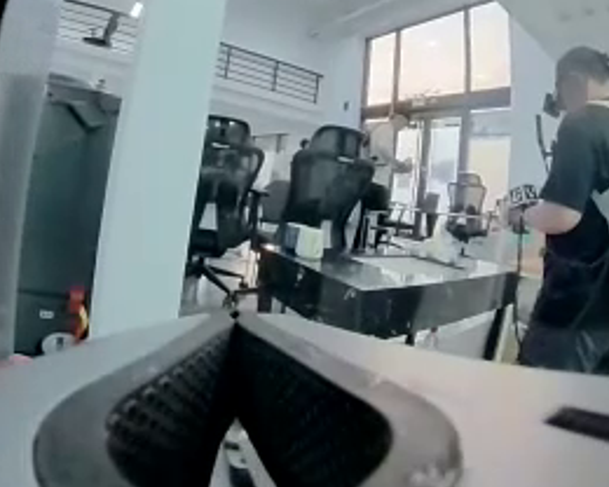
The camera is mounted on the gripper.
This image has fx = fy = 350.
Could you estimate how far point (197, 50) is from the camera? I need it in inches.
31.2 inches
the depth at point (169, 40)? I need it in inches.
29.2 inches
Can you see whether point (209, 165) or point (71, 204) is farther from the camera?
point (209, 165)
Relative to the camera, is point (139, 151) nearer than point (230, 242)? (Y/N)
Y
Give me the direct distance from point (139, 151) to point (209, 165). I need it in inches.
47.5 inches
